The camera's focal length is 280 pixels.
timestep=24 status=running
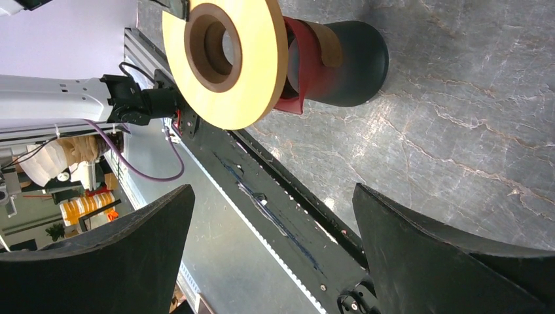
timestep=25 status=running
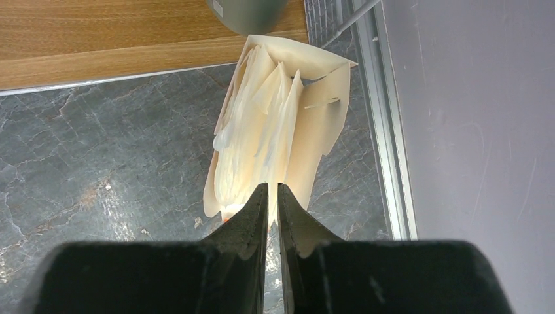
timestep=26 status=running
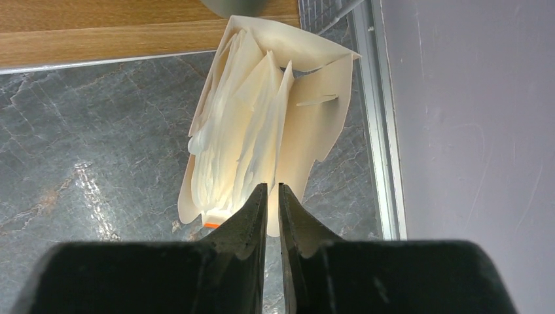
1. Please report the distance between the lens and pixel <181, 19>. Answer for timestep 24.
around 21.0 cm
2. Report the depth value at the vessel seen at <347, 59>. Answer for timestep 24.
around 24.8 cm
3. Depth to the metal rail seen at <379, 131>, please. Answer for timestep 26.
around 27.5 cm
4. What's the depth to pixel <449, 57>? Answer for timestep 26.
around 22.6 cm
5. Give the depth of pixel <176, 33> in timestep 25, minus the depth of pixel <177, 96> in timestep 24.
-37.3 cm
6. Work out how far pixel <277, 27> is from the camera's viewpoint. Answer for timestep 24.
around 16.5 cm
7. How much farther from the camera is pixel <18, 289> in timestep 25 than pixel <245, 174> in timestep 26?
8.3 cm
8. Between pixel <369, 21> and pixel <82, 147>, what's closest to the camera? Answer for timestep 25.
pixel <82, 147>
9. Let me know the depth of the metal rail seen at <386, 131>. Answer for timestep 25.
around 29.4 cm
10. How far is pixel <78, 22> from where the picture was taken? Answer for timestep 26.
around 19.0 cm
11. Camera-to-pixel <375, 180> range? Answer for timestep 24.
around 32.5 cm
